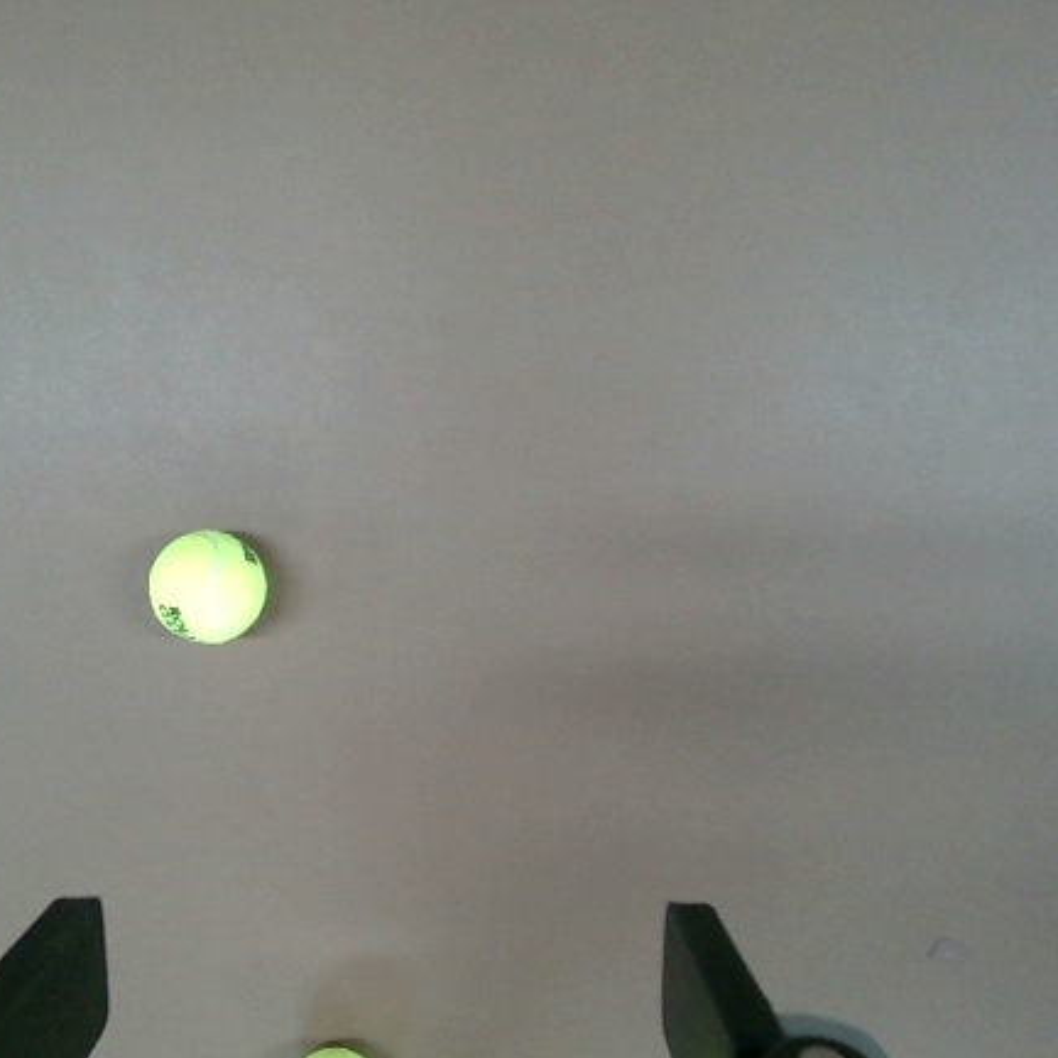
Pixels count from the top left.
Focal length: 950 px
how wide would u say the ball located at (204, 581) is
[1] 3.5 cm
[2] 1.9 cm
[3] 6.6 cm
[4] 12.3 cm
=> 3
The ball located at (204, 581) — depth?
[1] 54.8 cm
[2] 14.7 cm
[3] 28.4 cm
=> 1
